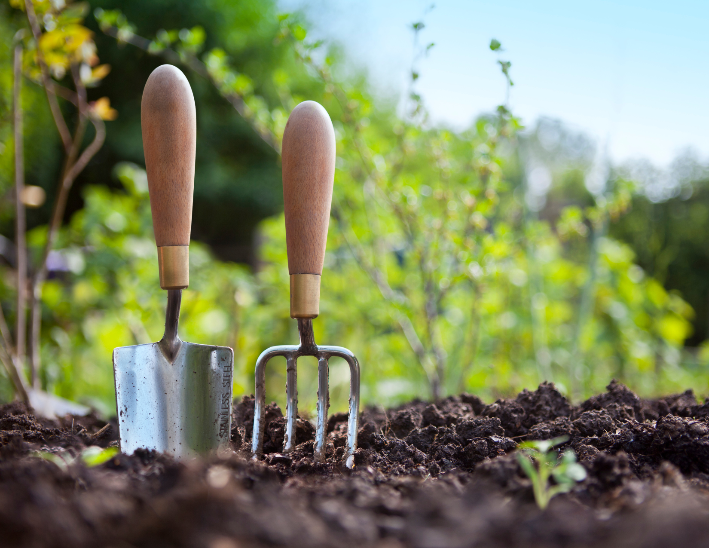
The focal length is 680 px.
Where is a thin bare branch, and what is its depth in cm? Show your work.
Position in the image: (20, 215)
Opposite edges: (18, 45), (20, 365)
Size in pixels = sqrt((20 - 18)^2 + (365 - 45)^2) = 320 px
Actual size ≈ 30.2 cm
Depth = focal length * actual size / size in pixels = 680 * 30.2 / 320 = 64.2 cm
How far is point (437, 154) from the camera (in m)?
0.650
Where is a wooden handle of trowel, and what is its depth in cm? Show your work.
Position in the image: (170, 166)
Opposite edges: (166, 64), (174, 288)
Size in pixels = sqrt((174 - 166)^2 + (288 - 64)^2) = 224 px
Actual size ≈ 14.5 cm
Depth = focal length * actual size / size in pixels = 680 * 14.5 / 224 = 44.0 cm
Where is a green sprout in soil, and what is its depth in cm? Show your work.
Position in the image: (84, 456)
Opposite edges: (33, 455), (117, 453)
Size in pixels = sqrt((117 - 33)^2 + (455 - 453)^2) = 84 px
Actual size ≈ 4.3 cm
Depth = focal length * actual size / size in pixels = 680 * 4.3 / 84 = 34.8 cm
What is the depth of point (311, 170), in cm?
42.5
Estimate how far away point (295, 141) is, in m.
0.423
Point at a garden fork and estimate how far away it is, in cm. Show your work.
Position in the image: (305, 277)
Opposite edges: (307, 101), (316, 460)
Size in pixels = sqrt((316 - 307)^2 + (460 - 101)^2) = 359 px
Actual size ≈ 23.0 cm
Depth = focal length * actual size / size in pixels = 680 * 23.0 / 359 = 43.6 cm
